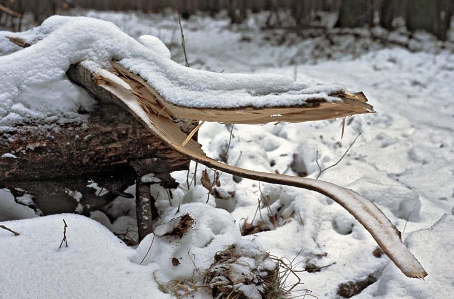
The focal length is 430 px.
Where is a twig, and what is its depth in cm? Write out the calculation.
Pixel: (222, 159)
Opposite edges: (207, 201), (233, 123)
Span in pixels = √((233 − 207)² + (201 − 123)²) = 82 px
Actual span ≈ 27.5 cm
Distance from the camera = focal length × actual span ÷ span in pixels = 430 × 27.5 ÷ 82 = 144.2 cm
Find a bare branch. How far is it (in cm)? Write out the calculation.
Pixel: (336, 162)
Opposite edges: (315, 178), (360, 134)
Span in pixels = √((360 − 315)² + (178 − 134)²) = 63 px
Actual span ≈ 24.8 cm
Distance from the camera = focal length × actual span ÷ span in pixels = 430 × 24.8 ÷ 63 = 169.3 cm
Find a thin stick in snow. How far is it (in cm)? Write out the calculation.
Pixel: (182, 39)
Opposite edges: (177, 7), (188, 67)
Span in pixels = √((188 − 177)² + (67 − 7)²) = 61 px
Actual span ≈ 23.1 cm
Distance from the camera = focal length × actual span ÷ span in pixels = 430 × 23.1 ÷ 61 = 162.8 cm
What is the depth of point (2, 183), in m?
1.255
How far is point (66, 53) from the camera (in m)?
1.296
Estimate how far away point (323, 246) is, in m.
1.364
